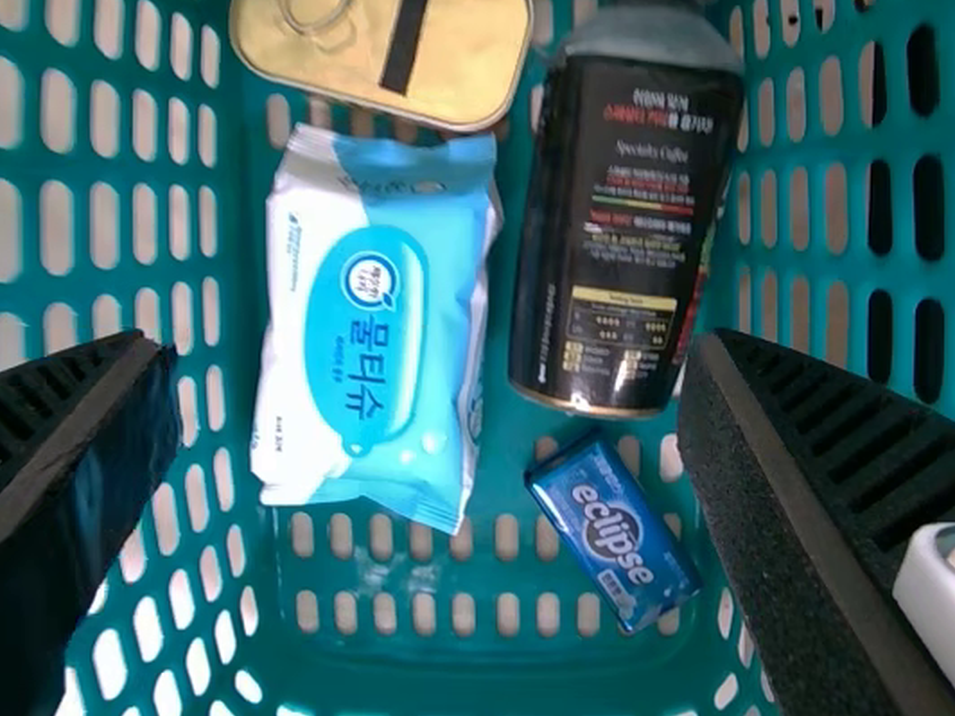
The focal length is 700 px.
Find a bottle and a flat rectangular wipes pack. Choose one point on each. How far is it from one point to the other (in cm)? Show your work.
Bottle: pixel (627, 212), depth ≈ 22.4 cm
Flat rectangular wipes pack: pixel (376, 341), depth ≈ 24.8 cm
Gap in the image plane ≈ 9.4 cm
Depth gap = 24.8 - 22.4 = 2.4 cm
Distance = √(gap in the image plane² + depth gap²) = √(9.4² + 2.4²) = 9.7 cm
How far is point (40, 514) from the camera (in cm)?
7.6
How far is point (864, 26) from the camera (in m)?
0.181
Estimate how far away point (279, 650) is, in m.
0.310
